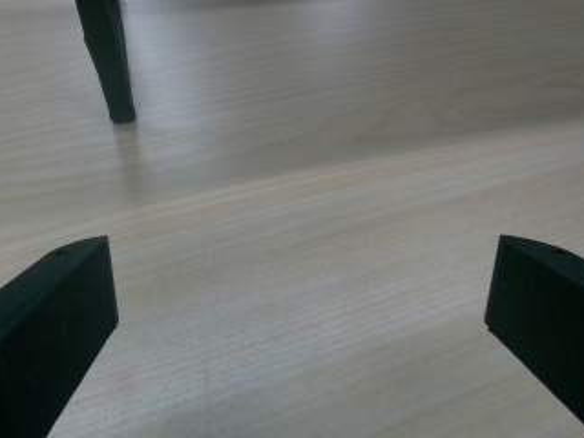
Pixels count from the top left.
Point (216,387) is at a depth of 13.1 centimeters.
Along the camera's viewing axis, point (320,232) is 17.8 centimeters out.
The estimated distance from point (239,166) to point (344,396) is 11.6 centimeters.
